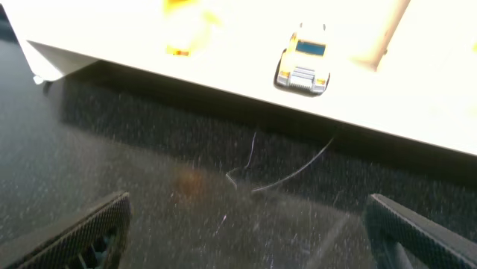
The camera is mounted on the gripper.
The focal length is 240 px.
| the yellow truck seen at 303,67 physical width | 5 centimetres |
